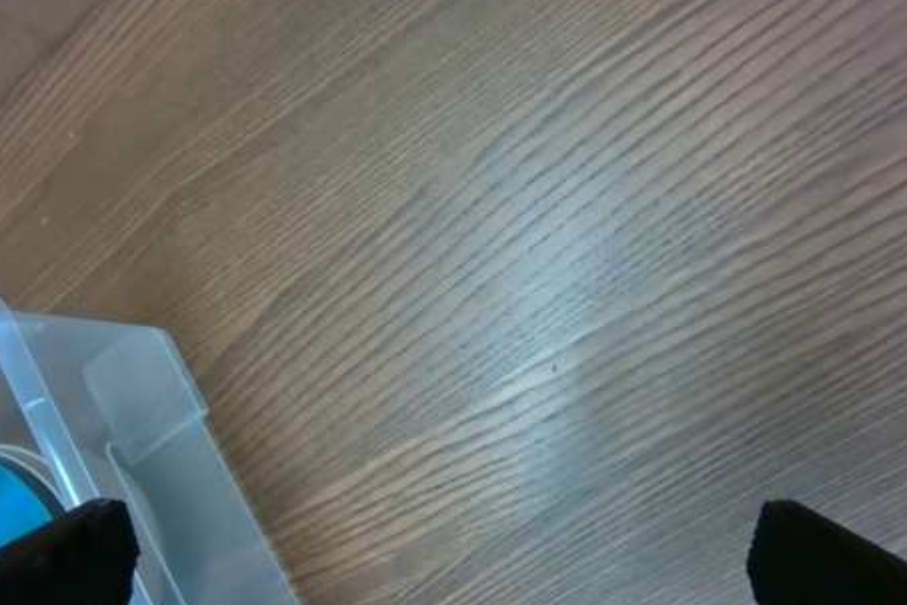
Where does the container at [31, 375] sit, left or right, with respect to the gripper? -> left
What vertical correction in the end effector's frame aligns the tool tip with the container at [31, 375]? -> down: 8.6 centimetres
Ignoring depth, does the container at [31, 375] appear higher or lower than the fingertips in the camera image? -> higher
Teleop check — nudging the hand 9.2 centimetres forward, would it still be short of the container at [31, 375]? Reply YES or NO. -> YES
